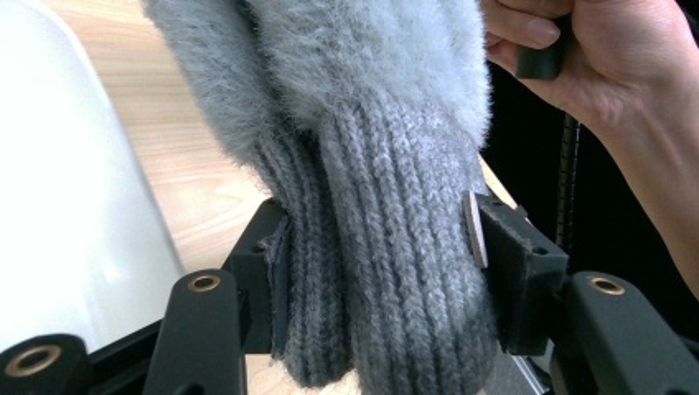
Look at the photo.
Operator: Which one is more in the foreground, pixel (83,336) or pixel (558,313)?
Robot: pixel (558,313)
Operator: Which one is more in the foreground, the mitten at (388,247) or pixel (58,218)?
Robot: mitten at (388,247)
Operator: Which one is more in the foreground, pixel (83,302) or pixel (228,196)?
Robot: pixel (83,302)
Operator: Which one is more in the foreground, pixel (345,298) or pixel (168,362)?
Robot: pixel (168,362)
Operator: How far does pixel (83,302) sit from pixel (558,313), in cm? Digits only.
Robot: 22.7
